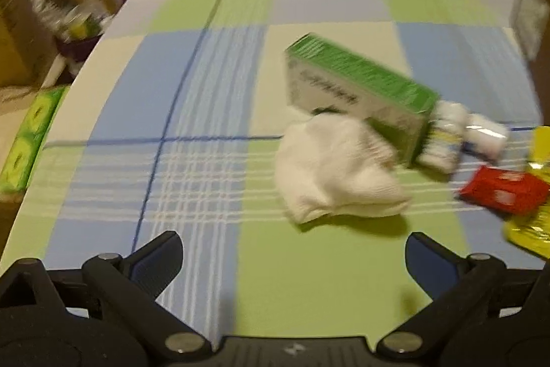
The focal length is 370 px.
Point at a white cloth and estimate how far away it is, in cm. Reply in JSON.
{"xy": [333, 164], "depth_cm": 20.1}
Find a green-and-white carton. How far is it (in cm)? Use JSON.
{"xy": [328, 79], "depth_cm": 26.1}
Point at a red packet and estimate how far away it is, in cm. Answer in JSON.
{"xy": [510, 191], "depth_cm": 21.3}
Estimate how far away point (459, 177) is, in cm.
25.7
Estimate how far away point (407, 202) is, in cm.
20.0
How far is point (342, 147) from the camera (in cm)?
20.3
